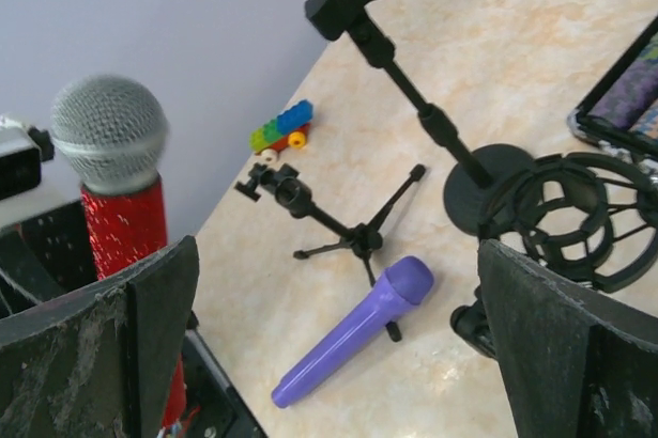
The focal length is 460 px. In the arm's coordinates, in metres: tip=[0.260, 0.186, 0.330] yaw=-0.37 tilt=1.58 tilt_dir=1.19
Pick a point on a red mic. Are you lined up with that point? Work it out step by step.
Red mic: pixel (108, 122)
Spot straight below the gripper: (587, 434)
Offset right in the image ≈ -0.094 m
Offset up in the image ≈ 0.076 m
Image right, in the arm's axes = (cos(yaw), sin(yaw)) = (cos(-0.37), sin(-0.37)) = (0.932, -0.362)
Image up, in the arm's axes = (-sin(yaw), cos(yaw)) = (0.362, 0.932)
Move = offset right × image right + offset up × image up = -0.094 × (0.932, -0.362) + 0.076 × (0.362, 0.932) = (-0.060, 0.105) m
New position = tip + move = (0.260, 0.186) + (-0.060, 0.105) = (0.200, 0.291) m
Distance to move = √((-0.060)² + 0.105²) = 0.121 m
Lined up (within 0.02 m)? 0.121 ≥ 0.02, so no
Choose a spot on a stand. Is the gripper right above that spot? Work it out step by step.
Stand: pixel (361, 237)
Spot straight below the gripper: (587, 434)
Offset right in the image ≈ -0.171 m
Offset up in the image ≈ 0.223 m
Image right, in the arm's axes = (cos(yaw), sin(yaw)) = (cos(-0.37), sin(-0.37)) = (0.932, -0.362)
Image up, in the arm's axes = (-sin(yaw), cos(yaw)) = (0.362, 0.932)
Move = offset right × image right + offset up × image up = -0.171 × (0.932, -0.362) + 0.223 × (0.362, 0.932) = (-0.079, 0.270) m
New position = tip + move = (0.260, 0.186) + (-0.079, 0.270) = (0.181, 0.456) m
Distance to move = √((-0.079)² + 0.270²) = 0.281 m
Lined up (within 0.02 m)? 0.281 ≥ 0.02, so no
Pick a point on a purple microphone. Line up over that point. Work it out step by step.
Purple microphone: pixel (404, 283)
Spot straight below the gripper: (587, 434)
Offset right in the image ≈ -0.112 m
Offset up in the image ≈ 0.138 m
Image right, in the arm's axes = (cos(yaw), sin(yaw)) = (cos(-0.37), sin(-0.37)) = (0.932, -0.362)
Image up, in the arm's axes = (-sin(yaw), cos(yaw)) = (0.362, 0.932)
Move = offset right × image right + offset up × image up = -0.112 × (0.932, -0.362) + 0.138 × (0.362, 0.932) = (-0.054, 0.169) m
New position = tip + move = (0.260, 0.186) + (-0.054, 0.169) = (0.206, 0.355) m
Distance to move = √((-0.054)² + 0.169²) = 0.177 m
Lined up already (within 0.02 m)? 0.177 ≥ 0.02, so no
